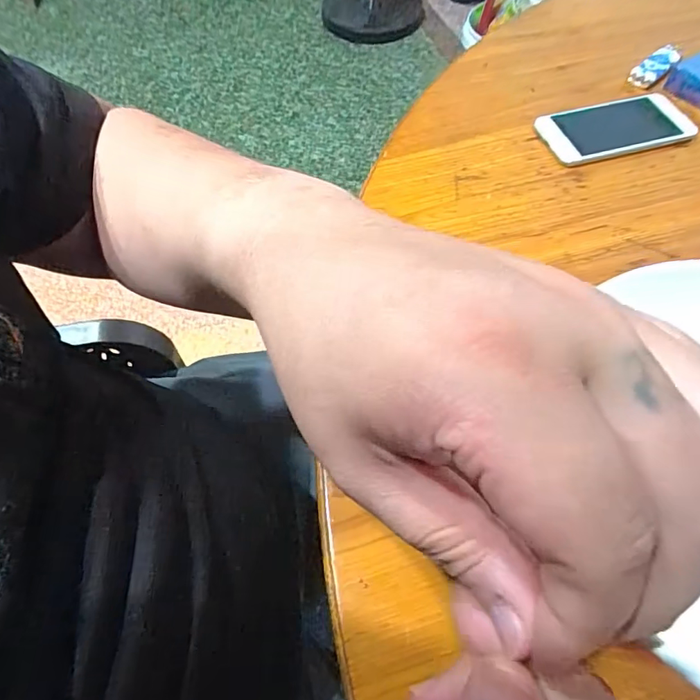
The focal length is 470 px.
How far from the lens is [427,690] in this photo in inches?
5.60

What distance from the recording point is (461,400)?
0.095 meters

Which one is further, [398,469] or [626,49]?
[626,49]

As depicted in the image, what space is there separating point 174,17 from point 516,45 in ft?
6.893

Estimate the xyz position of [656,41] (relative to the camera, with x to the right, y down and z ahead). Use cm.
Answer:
(33.5, -33.6, 54.0)

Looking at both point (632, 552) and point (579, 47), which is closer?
point (632, 552)

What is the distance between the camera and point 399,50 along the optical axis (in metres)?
1.905

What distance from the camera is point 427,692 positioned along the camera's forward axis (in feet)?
0.466

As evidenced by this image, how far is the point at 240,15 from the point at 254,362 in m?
2.148

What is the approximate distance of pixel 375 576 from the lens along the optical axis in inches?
10.26

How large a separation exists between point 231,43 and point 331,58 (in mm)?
407

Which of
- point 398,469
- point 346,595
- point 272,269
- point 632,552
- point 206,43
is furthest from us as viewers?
point 206,43

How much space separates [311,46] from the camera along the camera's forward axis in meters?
1.900

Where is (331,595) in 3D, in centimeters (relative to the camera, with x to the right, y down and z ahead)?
(-1.0, 13.7, 25.8)

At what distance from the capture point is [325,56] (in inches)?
73.53

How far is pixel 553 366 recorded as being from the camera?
0.306 feet

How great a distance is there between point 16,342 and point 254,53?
6.849ft

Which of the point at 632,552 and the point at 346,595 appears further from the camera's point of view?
the point at 346,595

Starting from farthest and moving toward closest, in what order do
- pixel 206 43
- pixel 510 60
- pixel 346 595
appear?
pixel 206 43, pixel 510 60, pixel 346 595

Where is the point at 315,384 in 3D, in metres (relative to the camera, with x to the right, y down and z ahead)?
(-0.009, 0.010, 0.127)

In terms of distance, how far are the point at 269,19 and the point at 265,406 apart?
2191mm

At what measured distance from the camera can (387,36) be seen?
190.4 cm

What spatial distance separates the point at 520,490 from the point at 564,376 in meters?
0.024
